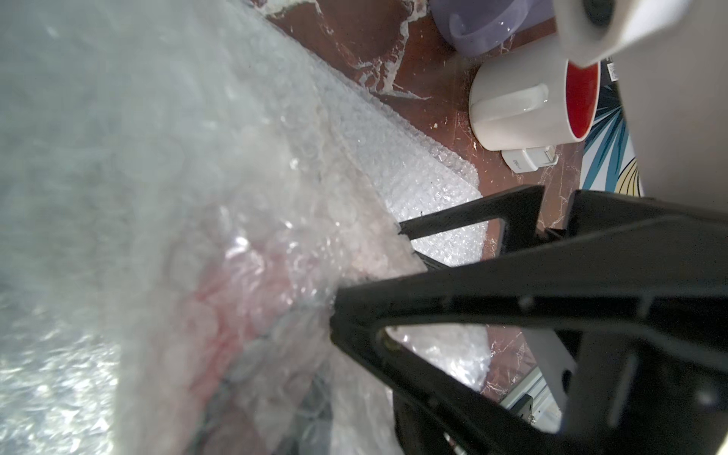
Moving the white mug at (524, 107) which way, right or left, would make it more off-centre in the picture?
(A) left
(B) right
B
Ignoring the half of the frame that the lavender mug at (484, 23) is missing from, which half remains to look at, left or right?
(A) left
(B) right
B
